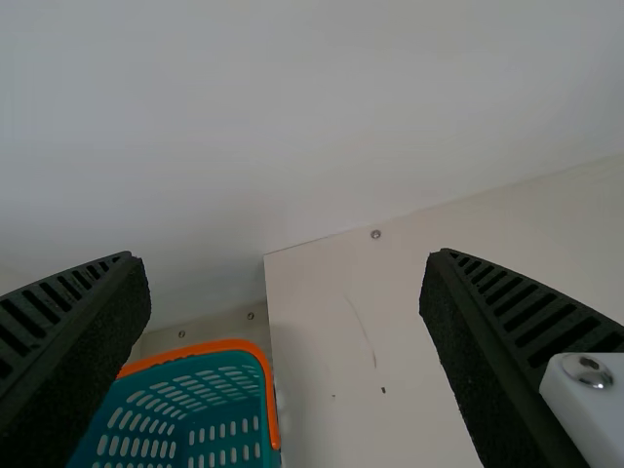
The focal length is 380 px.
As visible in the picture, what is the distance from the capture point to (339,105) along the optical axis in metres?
0.384

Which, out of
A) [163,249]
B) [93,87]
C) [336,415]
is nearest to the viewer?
[93,87]

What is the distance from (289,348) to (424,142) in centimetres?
30.1

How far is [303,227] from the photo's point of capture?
530 millimetres

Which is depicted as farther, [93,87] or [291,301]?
[291,301]

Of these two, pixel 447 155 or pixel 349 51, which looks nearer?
pixel 349 51

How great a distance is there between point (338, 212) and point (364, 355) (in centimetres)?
18.6

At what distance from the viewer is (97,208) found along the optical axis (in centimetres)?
45.2

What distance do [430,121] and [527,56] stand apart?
0.107 m

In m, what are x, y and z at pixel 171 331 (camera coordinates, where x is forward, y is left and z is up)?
(0.690, 0.257, -0.190)

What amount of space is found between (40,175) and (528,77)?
1.716ft

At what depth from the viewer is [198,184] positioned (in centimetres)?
44.2

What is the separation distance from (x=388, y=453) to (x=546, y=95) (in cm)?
41.7

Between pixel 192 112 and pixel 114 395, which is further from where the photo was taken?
pixel 114 395

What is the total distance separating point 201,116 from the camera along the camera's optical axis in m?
0.372

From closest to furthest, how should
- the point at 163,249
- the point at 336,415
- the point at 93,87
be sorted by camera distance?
1. the point at 93,87
2. the point at 336,415
3. the point at 163,249

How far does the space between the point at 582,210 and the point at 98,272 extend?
54.8cm

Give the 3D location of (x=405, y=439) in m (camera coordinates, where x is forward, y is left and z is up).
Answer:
(0.396, -0.098, -0.222)

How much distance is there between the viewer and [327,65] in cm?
34.8

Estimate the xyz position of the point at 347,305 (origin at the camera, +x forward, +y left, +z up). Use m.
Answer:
(0.492, -0.046, -0.100)

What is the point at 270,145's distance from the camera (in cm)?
41.2

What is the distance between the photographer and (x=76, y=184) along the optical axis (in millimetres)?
420

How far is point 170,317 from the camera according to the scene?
0.679 meters
